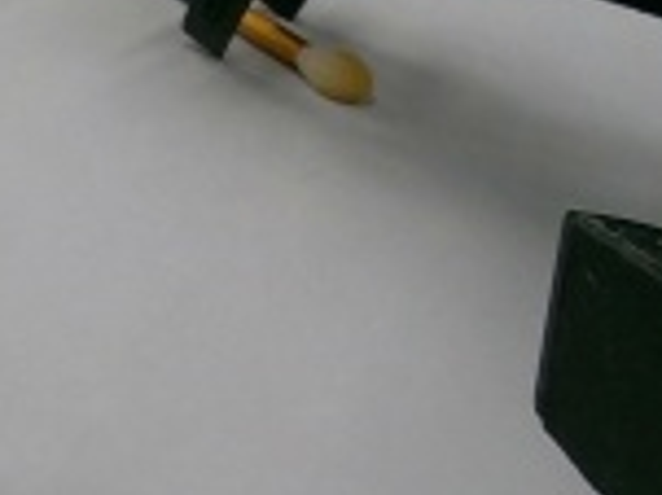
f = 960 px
[INFO] the spot at (155, 2) camera depth: 468 millimeters.
[INFO] the brush seen at (295, 45) or the spot at (160, 378) farther away: The brush seen at (295, 45).
[INFO] the spot at (37, 431) z distance from camera: 239 millimeters.
[INFO] viewer distance to the spot at (642, 405): 96 millimeters.
[INFO] distance from the spot at (37, 431) to the brush seen at (295, 45): 254 millimeters.
[INFO] farther object (the spot at (501, 335) | the spot at (41, 466)): The spot at (501, 335).
[INFO] the spot at (129, 365) z distance from camera: 268 millimeters.
